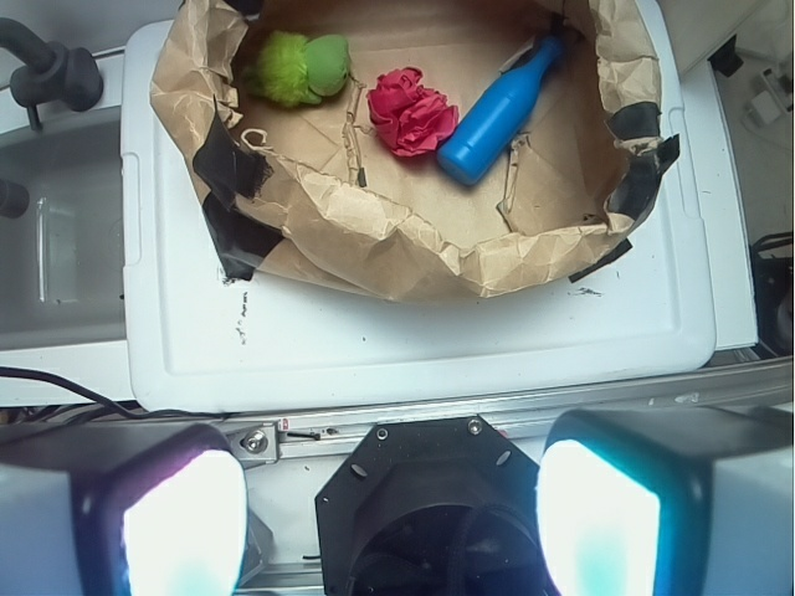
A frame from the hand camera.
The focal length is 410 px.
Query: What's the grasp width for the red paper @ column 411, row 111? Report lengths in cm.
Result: It's about 5.4 cm across.
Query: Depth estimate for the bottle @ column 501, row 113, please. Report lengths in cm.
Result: Somewhere near 26.0 cm.
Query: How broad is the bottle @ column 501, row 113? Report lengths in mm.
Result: roughly 34 mm
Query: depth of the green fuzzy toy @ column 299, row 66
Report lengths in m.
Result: It's 0.259 m away.
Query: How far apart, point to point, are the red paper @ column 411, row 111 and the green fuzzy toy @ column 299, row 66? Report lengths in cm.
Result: Approximately 7.9 cm.
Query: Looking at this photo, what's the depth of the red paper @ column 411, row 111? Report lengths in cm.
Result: 25.3 cm or so.
